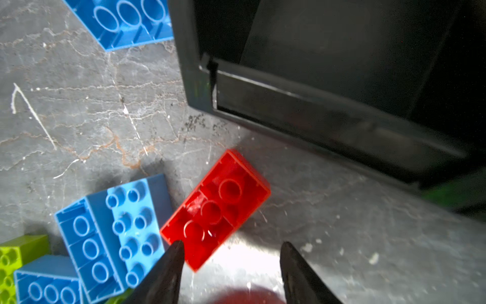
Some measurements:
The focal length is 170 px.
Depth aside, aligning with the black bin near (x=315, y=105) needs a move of 0.031 m to the right and 0.074 m up.
